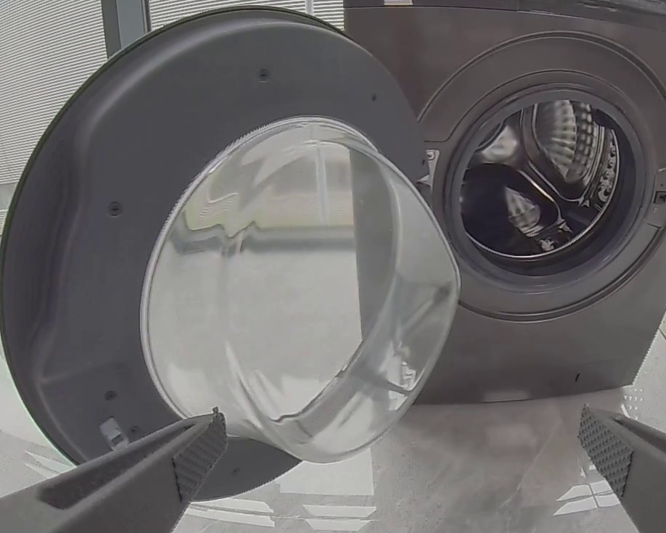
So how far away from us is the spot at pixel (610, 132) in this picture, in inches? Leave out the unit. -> 17.8
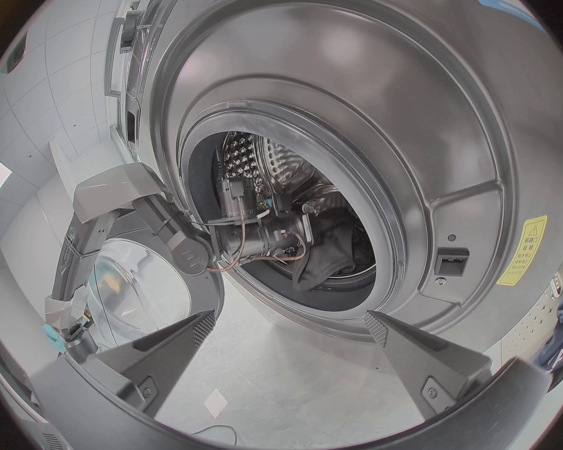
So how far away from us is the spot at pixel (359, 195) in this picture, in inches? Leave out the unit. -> 3.5
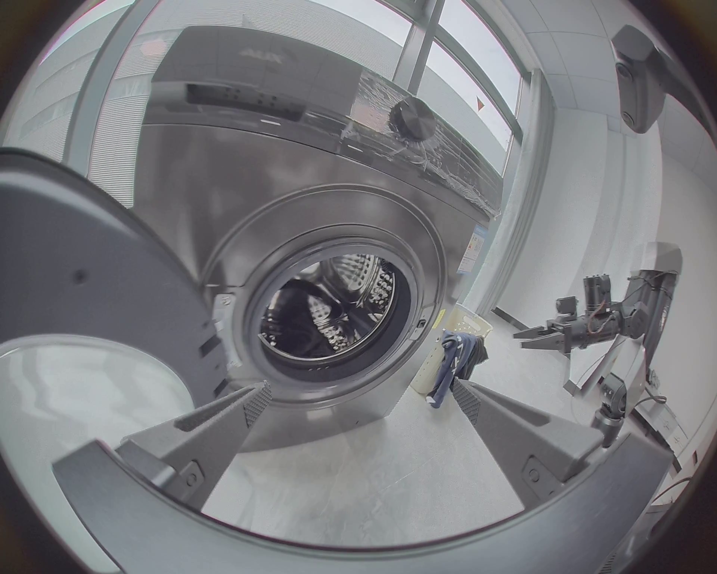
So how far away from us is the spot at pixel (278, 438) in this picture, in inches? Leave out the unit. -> 16.3
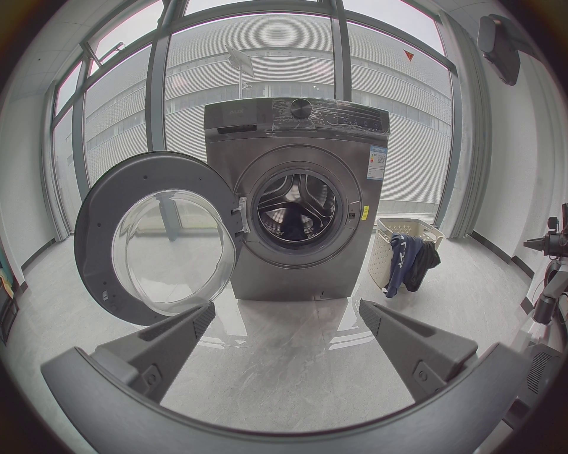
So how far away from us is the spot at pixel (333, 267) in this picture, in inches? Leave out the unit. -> 24.5
